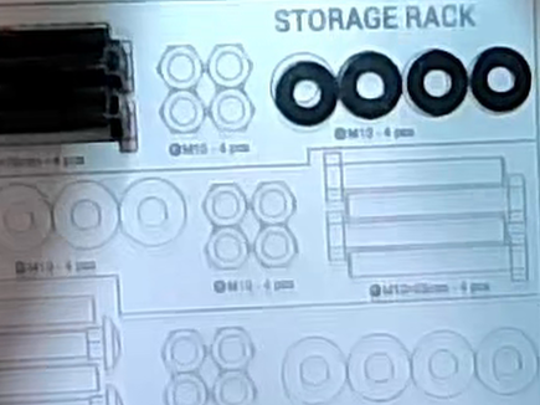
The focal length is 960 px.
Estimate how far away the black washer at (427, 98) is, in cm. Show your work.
Edges: (436, 49), (436, 116)
Actual span ≈ 2.6 cm
Apparent span = 116 − 49 = 67 px
Depth = focal length × actual span ÷ apparent span = 960 × 2.6 ÷ 67 = 37.3 cm
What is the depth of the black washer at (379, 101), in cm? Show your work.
Edges: (369, 51), (370, 120)
Actual span ≈ 2.7 cm
Apparent span = √((370 − 369)² + (120 − 51)²) = 69 px
Depth = focal length × actual span ÷ apparent span = 960 × 2.7 ÷ 69 = 37.6 cm
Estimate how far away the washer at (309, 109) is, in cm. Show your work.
Edges: (305, 60), (305, 126)
Actual span ≈ 2.6 cm
Apparent span = 126 − 60 = 66 px
Depth = focal length × actual span ÷ apparent span = 960 × 2.6 ÷ 66 = 37.8 cm
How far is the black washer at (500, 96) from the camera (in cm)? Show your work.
Edges: (500, 46), (500, 113)
Actual span ≈ 2.6 cm
Apparent span = 113 − 46 = 67 px
Depth = focal length × actual span ÷ apparent span = 960 × 2.6 ÷ 67 = 37.3 cm
